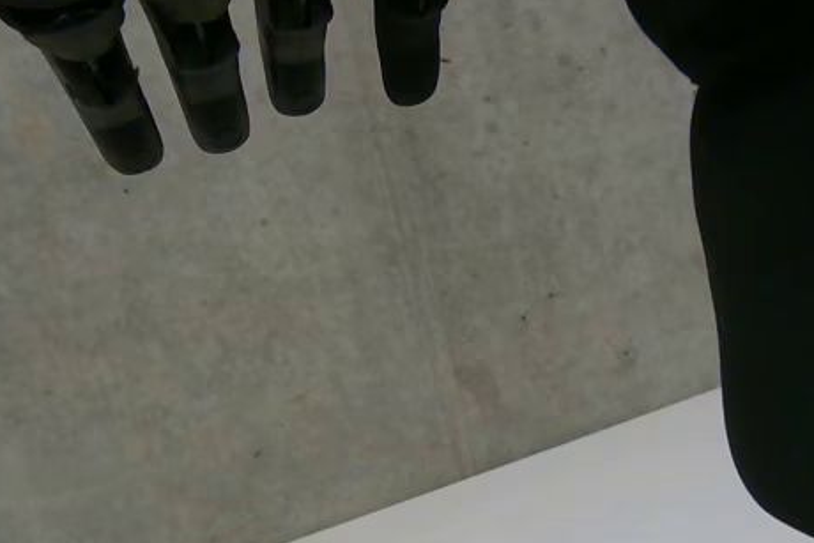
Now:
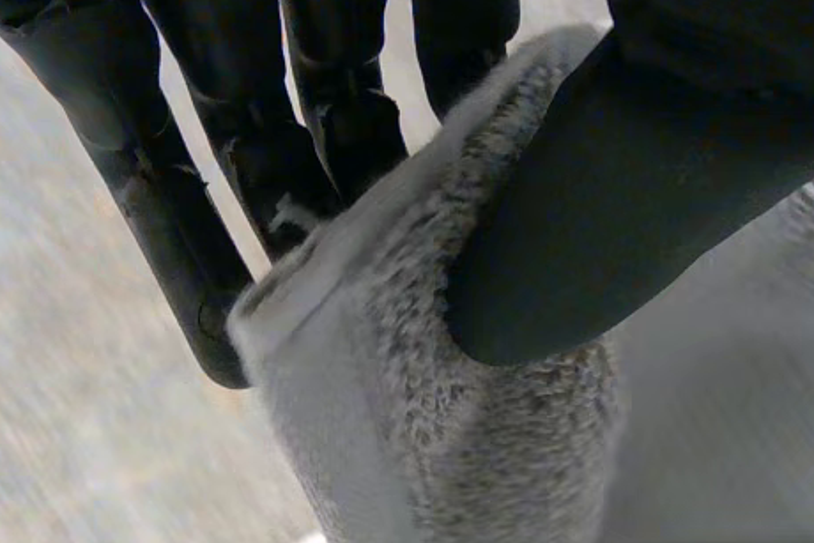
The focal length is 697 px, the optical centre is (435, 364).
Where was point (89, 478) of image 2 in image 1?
[3, 496]
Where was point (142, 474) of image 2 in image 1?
[52, 501]
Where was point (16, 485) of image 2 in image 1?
out of view
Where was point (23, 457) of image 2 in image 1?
out of view
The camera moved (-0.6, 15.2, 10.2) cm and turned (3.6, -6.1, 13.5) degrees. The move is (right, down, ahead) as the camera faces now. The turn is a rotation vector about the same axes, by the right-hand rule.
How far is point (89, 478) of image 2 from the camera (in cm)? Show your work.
In image 1: (3, 496)
Lens distortion: small
With the camera's turn undone = (3, 496) rotated by (-3.6, 6.1, -13.5) degrees = (138, 619)
Parallax in y = 619 - 478 = 141 px
Pixels from centre = 619 - 364 = 255 px
Depth = (focal length * move down - pixels from centre * move ahead) / parallax = (697 * 15.2 - 255 * 10.2) / 141 = (10594.4 - 2601) / 141 = 7993.4 / 141 = 56.7 cm
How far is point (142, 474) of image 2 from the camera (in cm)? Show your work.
In image 1: (52, 501)
Lens distortion: small
With the camera's turn undone = (52, 501) rotated by (-3.6, 6.1, -13.5) degrees = (183, 614)
Parallax in y = 614 - 474 = 140 px
Pixels from centre = 614 - 364 = 250 px
Depth = (focal length * move down - pixels from centre * move ahead) / parallax = (697 * 15.2 - 250 * 10.2) / 140 = (10594.4 - 2550) / 140 = 8044.4 / 140 = 57.5 cm
